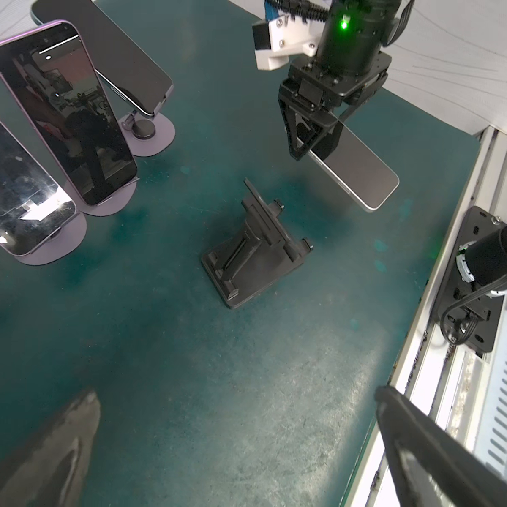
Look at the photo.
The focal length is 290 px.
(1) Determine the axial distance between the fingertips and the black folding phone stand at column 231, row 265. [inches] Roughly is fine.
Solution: Roughly 8 in
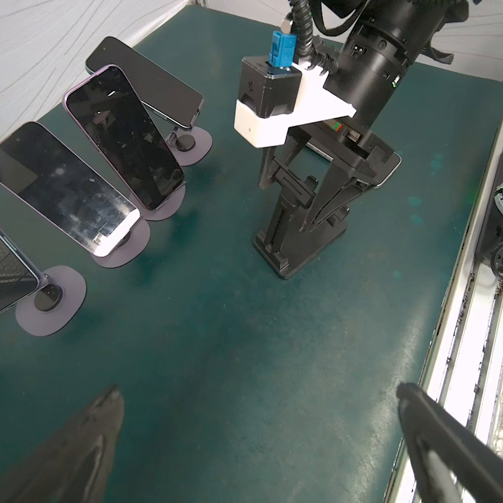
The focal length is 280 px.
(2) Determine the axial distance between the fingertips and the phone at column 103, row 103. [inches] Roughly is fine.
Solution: Roughly 10 in
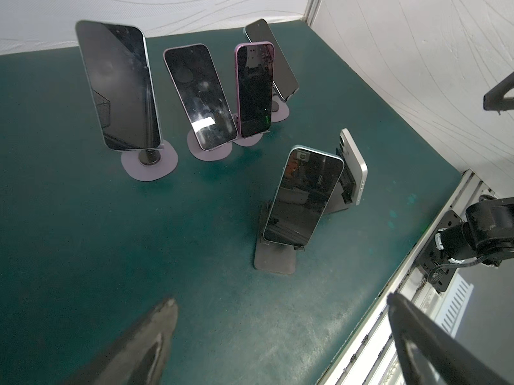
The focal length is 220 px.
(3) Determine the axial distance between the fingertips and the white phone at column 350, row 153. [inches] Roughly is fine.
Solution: Roughly 9 in
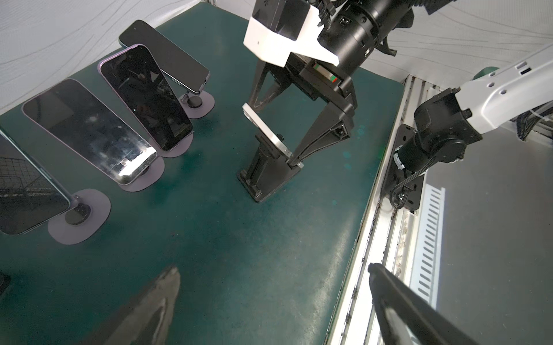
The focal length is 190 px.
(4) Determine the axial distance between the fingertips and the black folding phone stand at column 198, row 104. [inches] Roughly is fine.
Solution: Roughly 16 in
